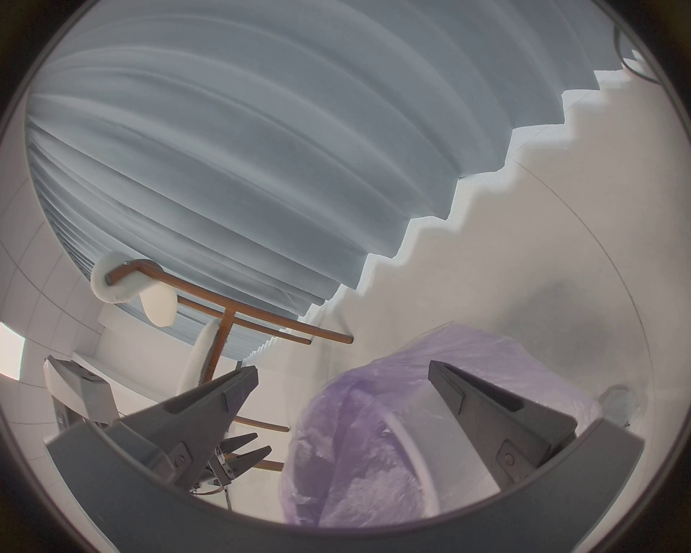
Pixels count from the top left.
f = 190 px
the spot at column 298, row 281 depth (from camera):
741 mm
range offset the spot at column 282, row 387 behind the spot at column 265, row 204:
449 mm
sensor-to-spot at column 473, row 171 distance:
388 mm
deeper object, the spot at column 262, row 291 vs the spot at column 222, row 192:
The spot at column 262, row 291
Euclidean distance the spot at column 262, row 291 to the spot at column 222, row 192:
503 mm
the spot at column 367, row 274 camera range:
666 mm
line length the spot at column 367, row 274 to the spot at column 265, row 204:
409 mm
